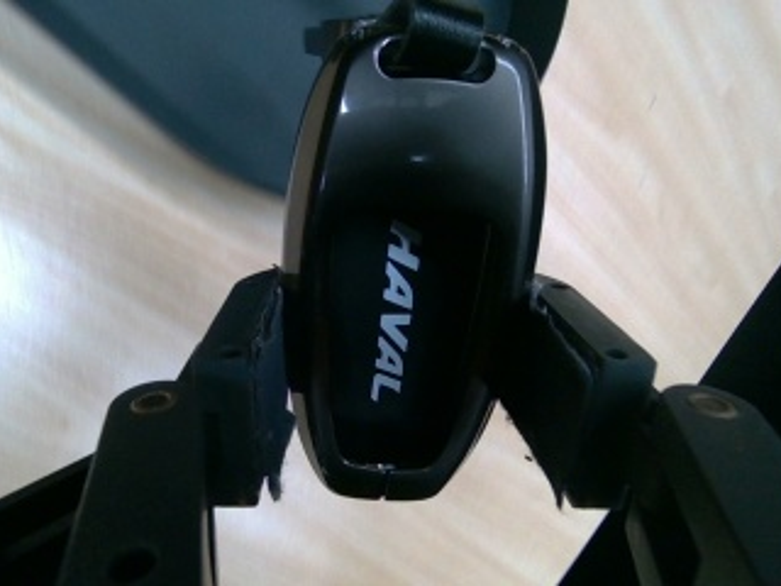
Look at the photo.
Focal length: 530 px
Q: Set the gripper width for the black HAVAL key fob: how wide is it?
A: 1.4 inches
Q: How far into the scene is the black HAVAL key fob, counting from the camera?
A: 2.8 inches
